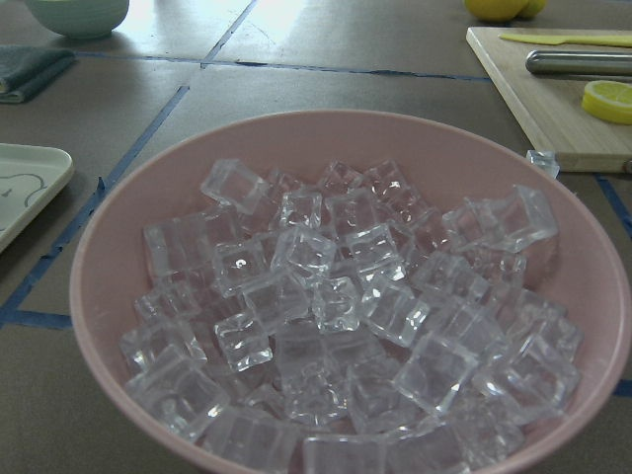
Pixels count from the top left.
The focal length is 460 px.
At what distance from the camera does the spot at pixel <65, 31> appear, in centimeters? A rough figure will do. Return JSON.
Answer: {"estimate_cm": 59}
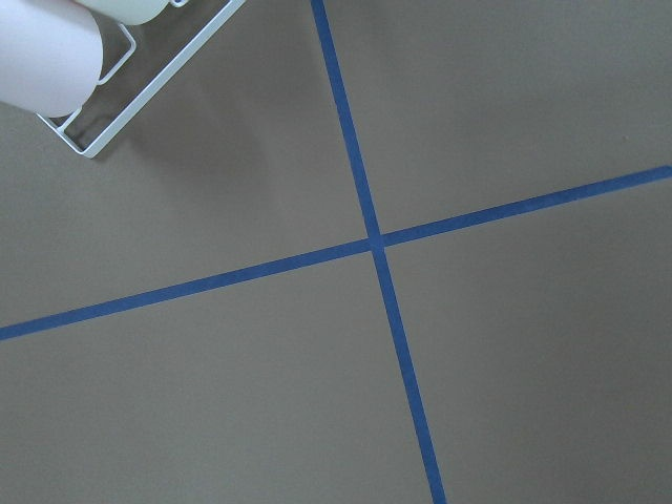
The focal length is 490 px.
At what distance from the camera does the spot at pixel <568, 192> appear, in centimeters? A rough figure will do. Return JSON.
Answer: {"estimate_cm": 37}
